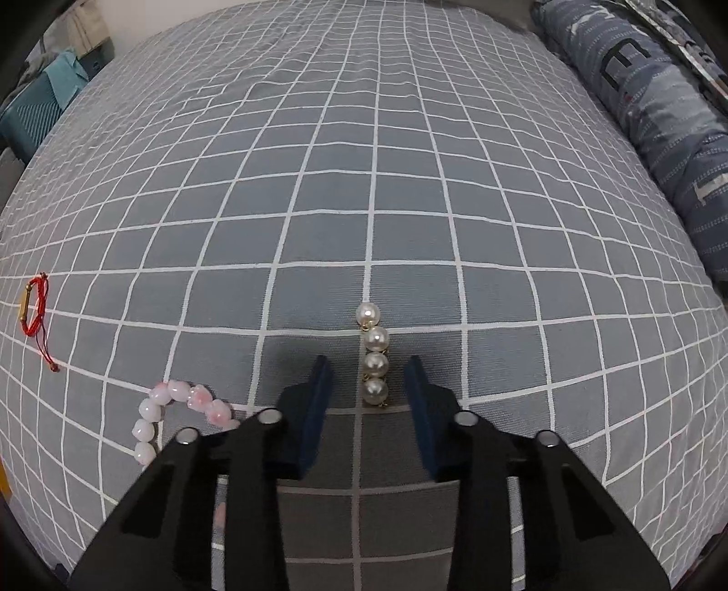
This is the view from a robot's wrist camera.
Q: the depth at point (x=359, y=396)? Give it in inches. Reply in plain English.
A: Close to 4.6 inches.
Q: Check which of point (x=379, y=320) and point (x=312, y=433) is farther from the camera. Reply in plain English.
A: Point (x=379, y=320) is deeper.
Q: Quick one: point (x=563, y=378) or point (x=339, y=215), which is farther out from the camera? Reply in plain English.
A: The more distant is point (x=339, y=215).
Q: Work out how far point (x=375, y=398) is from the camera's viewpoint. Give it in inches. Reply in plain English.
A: 4.5 inches.
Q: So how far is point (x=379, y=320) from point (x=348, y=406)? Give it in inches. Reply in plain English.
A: I'd say 1.7 inches.
